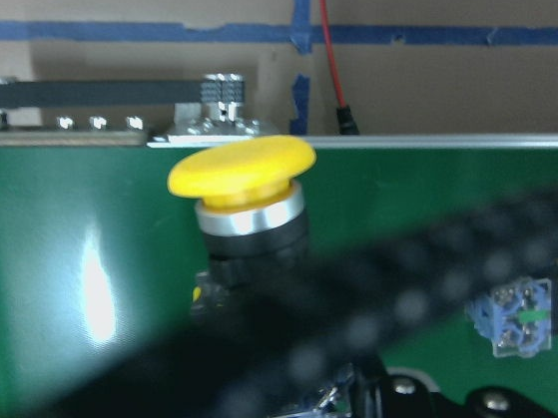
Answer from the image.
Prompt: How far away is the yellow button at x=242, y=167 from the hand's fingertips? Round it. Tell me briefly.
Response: Measured from the fingertips, the yellow button at x=242, y=167 is 7 cm away.

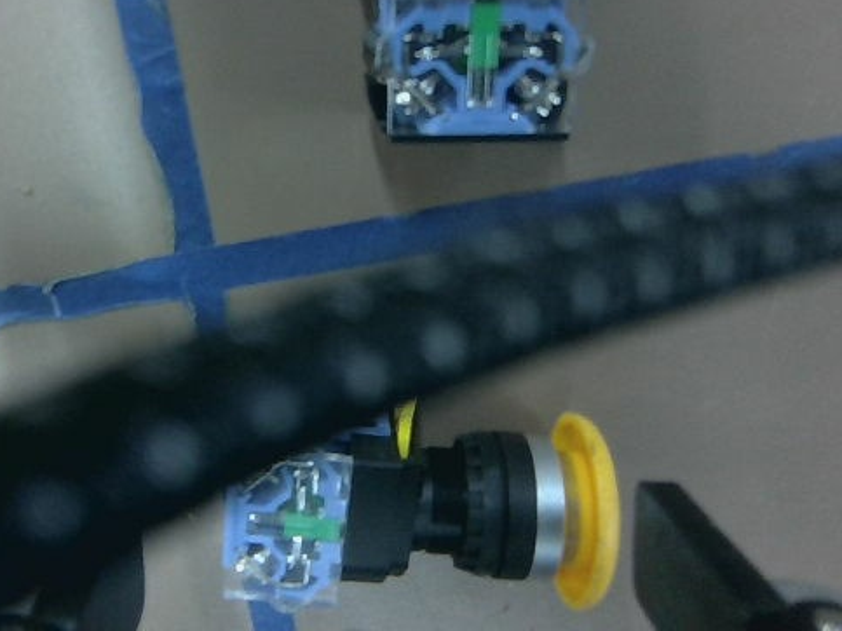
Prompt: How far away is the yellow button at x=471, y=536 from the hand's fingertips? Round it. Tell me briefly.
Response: Measured from the fingertips, the yellow button at x=471, y=536 is 2 cm away.

